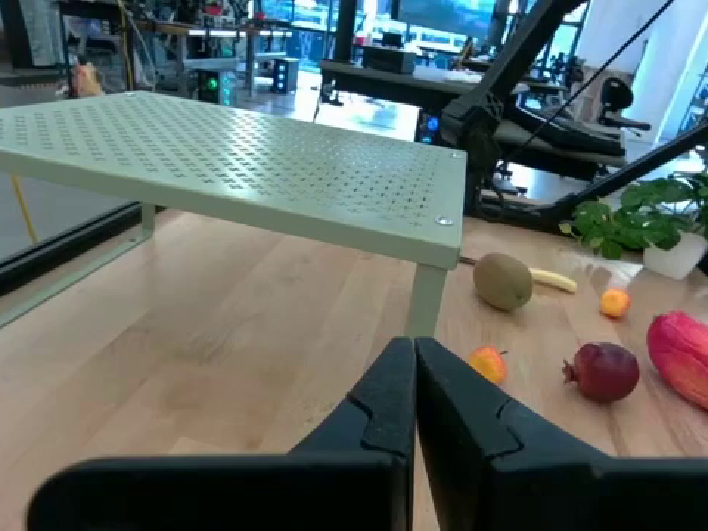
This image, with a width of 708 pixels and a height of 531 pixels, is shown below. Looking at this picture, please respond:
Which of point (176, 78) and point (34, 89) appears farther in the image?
point (34, 89)

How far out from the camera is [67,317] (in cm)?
37.8

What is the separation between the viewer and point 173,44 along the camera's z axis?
4.213 meters

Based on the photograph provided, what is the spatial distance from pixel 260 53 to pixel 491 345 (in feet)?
15.843

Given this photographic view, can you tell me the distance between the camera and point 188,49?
14.347ft

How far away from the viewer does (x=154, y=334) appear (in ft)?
1.224

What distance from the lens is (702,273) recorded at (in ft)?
2.137

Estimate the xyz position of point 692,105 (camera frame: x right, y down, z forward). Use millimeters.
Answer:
(2970, -1404, 4078)

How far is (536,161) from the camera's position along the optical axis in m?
1.076

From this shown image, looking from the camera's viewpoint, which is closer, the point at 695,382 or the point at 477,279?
the point at 695,382

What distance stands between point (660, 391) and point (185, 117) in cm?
44.6

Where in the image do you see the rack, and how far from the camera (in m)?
[199,148], 0.302 m

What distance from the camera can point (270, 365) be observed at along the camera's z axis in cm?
35.8

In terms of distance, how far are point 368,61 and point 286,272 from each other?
0.902 metres

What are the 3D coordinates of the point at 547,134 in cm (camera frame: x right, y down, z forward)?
(43.2, -29.1, 105.0)

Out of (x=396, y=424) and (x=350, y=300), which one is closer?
(x=396, y=424)

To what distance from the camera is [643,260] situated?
2.106 ft

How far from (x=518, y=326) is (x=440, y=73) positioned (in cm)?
102.6
